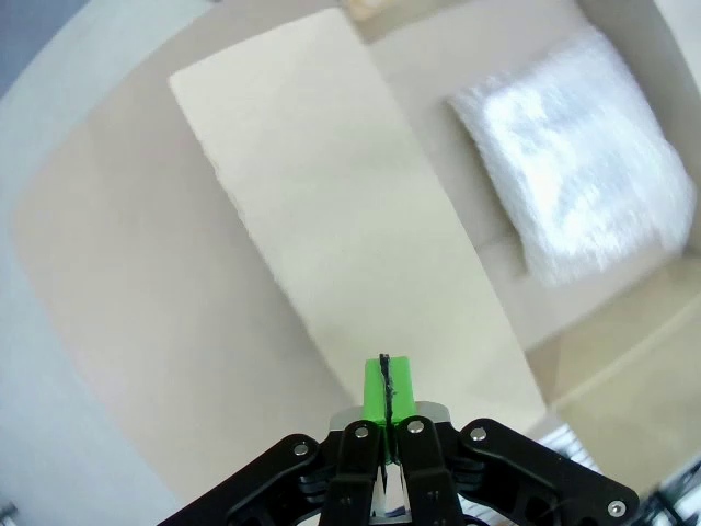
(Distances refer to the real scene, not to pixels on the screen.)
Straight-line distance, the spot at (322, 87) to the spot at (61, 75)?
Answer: About 168.6 cm, straight-line.
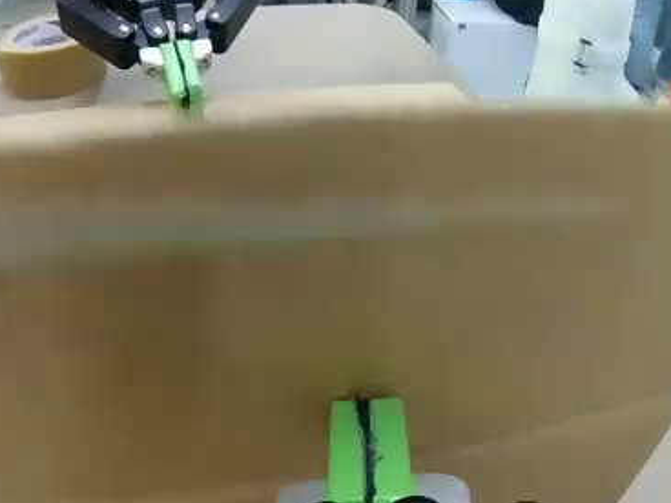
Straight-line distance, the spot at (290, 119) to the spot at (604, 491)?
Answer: About 22.4 cm, straight-line.
